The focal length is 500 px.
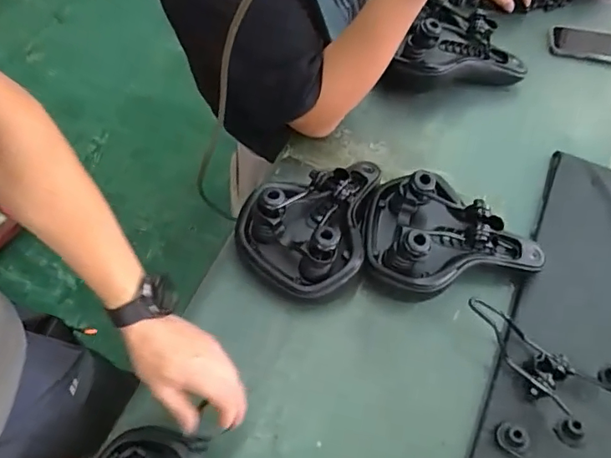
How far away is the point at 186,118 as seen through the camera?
1.888m

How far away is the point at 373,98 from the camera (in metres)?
0.907

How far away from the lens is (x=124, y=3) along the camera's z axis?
6.372 ft

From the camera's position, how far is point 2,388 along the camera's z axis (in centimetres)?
50.2

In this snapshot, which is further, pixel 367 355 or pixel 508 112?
pixel 508 112

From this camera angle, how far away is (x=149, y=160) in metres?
1.976

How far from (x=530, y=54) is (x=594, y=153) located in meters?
0.226

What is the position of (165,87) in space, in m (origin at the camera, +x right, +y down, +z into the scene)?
(-0.543, -0.547, 1.907)

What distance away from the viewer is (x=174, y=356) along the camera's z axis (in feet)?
1.665

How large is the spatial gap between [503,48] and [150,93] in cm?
139.4

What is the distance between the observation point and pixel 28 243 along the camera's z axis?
4.800ft

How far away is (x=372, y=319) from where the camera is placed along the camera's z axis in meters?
0.773

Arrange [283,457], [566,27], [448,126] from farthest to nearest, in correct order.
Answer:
1. [566,27]
2. [448,126]
3. [283,457]

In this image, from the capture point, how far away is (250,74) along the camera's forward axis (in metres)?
0.775

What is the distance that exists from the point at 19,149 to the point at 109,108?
5.662ft

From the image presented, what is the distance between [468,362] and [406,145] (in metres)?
0.367

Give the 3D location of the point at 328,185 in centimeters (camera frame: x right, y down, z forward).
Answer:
(3.1, -6.2, 70.8)

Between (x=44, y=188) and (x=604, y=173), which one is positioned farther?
(x=604, y=173)

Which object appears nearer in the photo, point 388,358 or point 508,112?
point 388,358

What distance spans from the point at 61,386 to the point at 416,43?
0.757 m

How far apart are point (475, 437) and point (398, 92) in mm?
582

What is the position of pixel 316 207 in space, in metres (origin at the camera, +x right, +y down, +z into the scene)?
(0.015, -0.032, 0.746)

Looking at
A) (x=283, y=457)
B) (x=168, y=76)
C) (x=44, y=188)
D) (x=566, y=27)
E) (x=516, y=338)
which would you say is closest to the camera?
(x=44, y=188)
